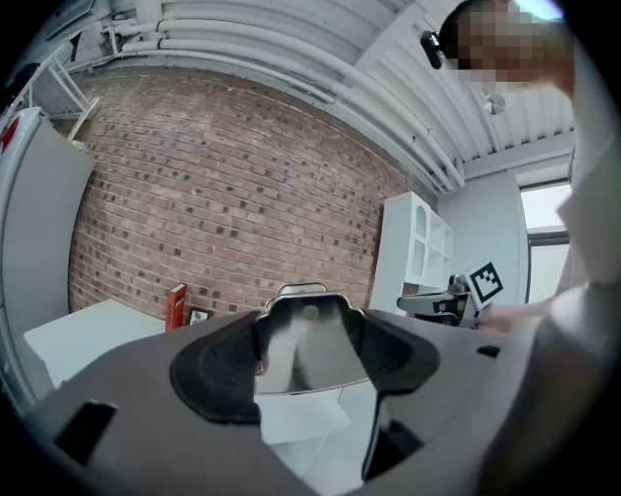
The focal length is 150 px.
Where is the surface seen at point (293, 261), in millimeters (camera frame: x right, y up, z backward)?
(-103, -81, -930)

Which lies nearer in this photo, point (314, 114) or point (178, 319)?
point (178, 319)

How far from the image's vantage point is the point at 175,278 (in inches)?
25.42

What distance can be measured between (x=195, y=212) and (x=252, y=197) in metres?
0.327

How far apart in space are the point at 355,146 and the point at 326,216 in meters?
0.755

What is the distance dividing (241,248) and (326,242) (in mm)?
540

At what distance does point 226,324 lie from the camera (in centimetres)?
6.8

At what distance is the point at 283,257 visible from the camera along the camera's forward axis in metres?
0.903

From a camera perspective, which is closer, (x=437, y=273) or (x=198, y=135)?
(x=198, y=135)

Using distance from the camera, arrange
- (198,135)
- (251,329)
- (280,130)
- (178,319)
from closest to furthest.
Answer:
1. (251,329)
2. (178,319)
3. (198,135)
4. (280,130)

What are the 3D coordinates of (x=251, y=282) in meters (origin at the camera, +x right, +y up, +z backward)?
(-0.334, -0.197, -0.821)

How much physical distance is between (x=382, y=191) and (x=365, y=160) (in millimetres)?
331

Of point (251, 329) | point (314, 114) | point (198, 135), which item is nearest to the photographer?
point (251, 329)

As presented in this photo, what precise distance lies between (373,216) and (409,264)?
49.8 centimetres

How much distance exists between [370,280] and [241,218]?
1.065 m

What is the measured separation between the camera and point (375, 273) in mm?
1137

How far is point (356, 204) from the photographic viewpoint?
1.146 metres

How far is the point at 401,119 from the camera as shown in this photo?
3.164 ft

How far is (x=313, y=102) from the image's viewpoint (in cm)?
97.0

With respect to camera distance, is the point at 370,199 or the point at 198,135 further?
the point at 370,199

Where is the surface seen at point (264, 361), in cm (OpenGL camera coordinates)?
(-2.9, -7.2, -8.2)

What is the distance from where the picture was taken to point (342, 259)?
108.2cm

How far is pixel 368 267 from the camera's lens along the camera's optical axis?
1194 mm
